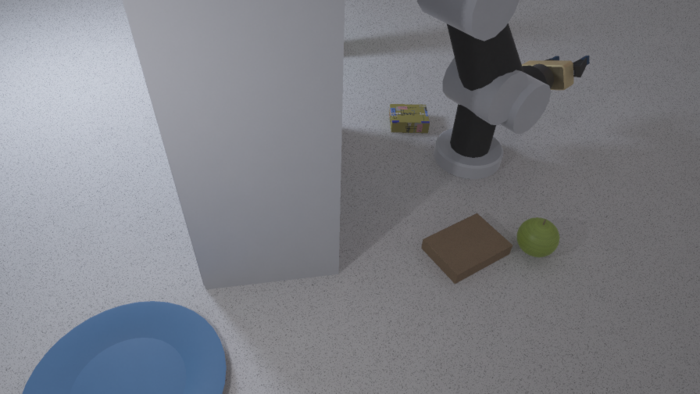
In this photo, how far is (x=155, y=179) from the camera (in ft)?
3.176

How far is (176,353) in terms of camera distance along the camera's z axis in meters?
0.700

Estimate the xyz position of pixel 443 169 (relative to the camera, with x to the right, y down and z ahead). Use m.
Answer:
(0.189, -0.056, 1.009)

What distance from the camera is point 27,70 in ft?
4.089

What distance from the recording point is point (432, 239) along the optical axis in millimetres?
842

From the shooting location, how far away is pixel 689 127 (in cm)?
115.0

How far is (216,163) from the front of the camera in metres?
0.620

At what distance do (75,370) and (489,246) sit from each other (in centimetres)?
64.4

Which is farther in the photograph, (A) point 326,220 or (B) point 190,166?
(A) point 326,220

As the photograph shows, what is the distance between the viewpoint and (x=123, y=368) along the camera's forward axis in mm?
682

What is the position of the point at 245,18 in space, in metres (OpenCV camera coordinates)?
(-0.105, -0.180, 0.502)

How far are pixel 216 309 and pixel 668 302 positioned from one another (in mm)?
711

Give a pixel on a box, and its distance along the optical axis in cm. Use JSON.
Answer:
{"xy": [408, 118], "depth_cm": 109.4}

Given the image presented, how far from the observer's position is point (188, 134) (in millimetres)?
583

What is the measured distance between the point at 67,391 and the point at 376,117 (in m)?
0.785

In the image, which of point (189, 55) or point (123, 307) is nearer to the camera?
point (189, 55)

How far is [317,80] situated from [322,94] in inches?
0.80

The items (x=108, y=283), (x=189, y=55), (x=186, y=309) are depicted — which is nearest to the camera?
(x=189, y=55)
